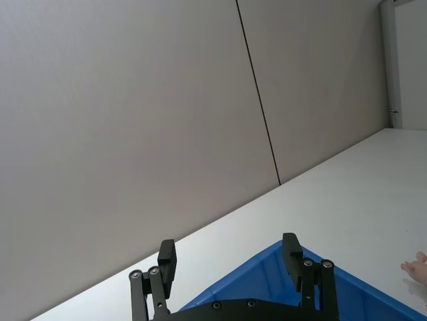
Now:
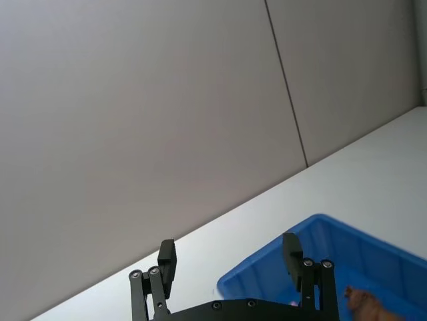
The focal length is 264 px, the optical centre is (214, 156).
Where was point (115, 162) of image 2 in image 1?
[75, 177]
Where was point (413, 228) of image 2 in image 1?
[379, 254]
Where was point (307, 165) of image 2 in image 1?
[280, 183]
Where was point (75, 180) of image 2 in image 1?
[27, 197]
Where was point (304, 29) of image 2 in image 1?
[279, 47]
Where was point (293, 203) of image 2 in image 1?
[263, 223]
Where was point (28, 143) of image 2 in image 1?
out of view
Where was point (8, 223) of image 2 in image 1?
out of view
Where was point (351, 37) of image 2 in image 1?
[325, 59]
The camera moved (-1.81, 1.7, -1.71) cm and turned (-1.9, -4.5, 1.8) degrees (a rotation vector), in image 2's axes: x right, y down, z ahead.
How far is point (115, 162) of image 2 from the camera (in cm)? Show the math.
Match in image 1: (75, 177)
Lens distortion: small
Corrected for the turn = (75, 177) rotated by (1.9, 4.5, -1.8) degrees = (101, 171)
Parallax in x = 101 - 115 = -14 px
Pixels from centre = 101 - 214 = -113 px
Depth = (focal length × move right - pixels from centre × move ahead) / parallax = (264 × (-1.81) - (-113) × (-1.71)) / (-14) = (-477.84 - 193.23) / (-14) = -671.07 / (-14) = 47.9 cm
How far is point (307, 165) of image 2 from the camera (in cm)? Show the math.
Match in image 1: (280, 183)
Lens distortion: small
Corrected for the turn = (280, 183) rotated by (1.9, 4.5, -1.8) degrees = (303, 172)
Parallax in y = 172 - 165 = 7 px, too small to triangulate
Depth by eye ≈ 65.7 cm
